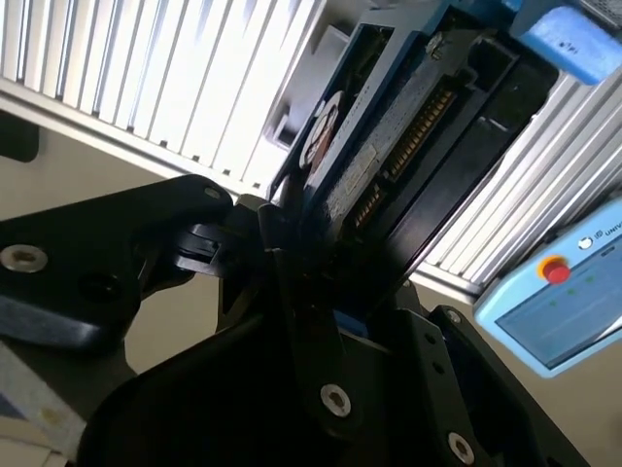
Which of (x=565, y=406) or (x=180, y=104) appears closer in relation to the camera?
(x=180, y=104)

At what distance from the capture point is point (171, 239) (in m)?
0.10

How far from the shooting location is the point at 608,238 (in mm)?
475

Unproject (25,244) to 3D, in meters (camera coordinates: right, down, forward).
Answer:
(-0.051, 0.002, 0.069)

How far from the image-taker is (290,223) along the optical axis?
0.426 ft

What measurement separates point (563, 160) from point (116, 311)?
1.740ft

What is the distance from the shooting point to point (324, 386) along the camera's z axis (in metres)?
0.07

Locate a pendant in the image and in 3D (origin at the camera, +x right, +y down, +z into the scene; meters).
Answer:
[553,311], at (0.343, 0.113, 0.536)

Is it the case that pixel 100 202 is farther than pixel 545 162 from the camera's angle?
No

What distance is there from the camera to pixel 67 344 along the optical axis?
63 millimetres

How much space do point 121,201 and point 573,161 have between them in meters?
0.53

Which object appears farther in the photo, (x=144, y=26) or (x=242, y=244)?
(x=144, y=26)

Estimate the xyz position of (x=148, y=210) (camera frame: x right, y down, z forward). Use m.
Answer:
(-0.039, -0.005, 0.092)

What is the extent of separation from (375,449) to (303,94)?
0.40m

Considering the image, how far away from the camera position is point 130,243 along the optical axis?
0.08 m

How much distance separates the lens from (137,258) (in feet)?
0.29

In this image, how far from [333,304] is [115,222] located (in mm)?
61

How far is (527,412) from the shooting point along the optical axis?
90mm
